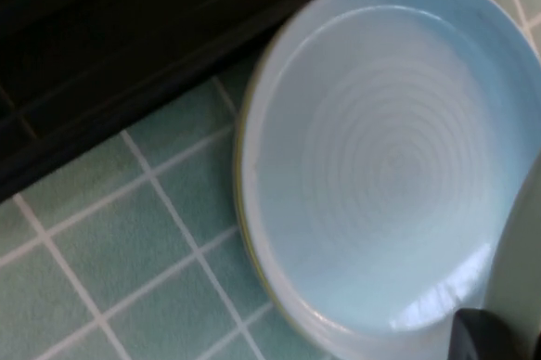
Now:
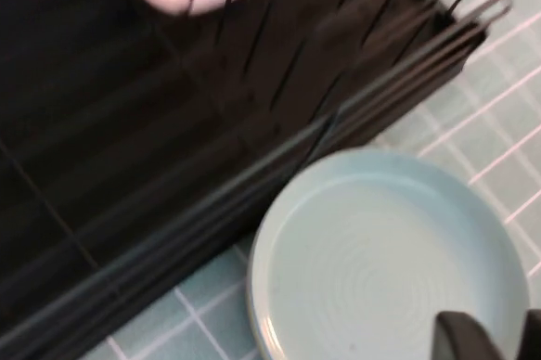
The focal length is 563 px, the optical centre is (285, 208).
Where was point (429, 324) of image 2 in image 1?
[444, 215]
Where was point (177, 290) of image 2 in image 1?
[126, 136]
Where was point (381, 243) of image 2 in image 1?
[410, 103]
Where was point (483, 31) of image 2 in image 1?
out of view
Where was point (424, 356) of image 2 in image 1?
[432, 255]
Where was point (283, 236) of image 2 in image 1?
[290, 76]
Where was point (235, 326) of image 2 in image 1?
[205, 194]
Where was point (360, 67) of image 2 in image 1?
out of view
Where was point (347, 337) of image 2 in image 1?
[349, 225]
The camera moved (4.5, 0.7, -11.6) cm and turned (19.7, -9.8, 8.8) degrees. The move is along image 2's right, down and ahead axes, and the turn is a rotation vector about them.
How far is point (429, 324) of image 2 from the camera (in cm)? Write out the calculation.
In image 1: (444, 215)
Lens distortion: small
Corrected for the turn = (444, 215) rotated by (-19.7, 9.8, -8.8) degrees = (584, 388)
Disparity in x = 584 − 429 = 155 px
Pixels from centre = 584 − 285 = 299 px
Depth = (focal length × move right − pixels from centre × move ahead) ÷ disparity = (563 × 4.5 − 299 × (-11.6)) ÷ 155 = (2533.5 − (-3468.4)) ÷ 155 = 6001.9 ÷ 155 = 38.7 cm
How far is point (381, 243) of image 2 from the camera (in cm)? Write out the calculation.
In image 1: (410, 103)
Lens distortion: small
Corrected for the turn = (410, 103) rotated by (-19.7, 9.8, -8.8) degrees = (511, 271)
Disparity in x = 511 − 381 = 130 px
Pixels from centre = 511 − 285 = 226 px
Depth = (focal length × move right − pixels from centre × move ahead) ÷ disparity = (563 × 4.5 − 226 × (-11.6)) ÷ 130 = (2533.5 − (-2621.6)) ÷ 130 = 5155.1 ÷ 130 = 39.7 cm
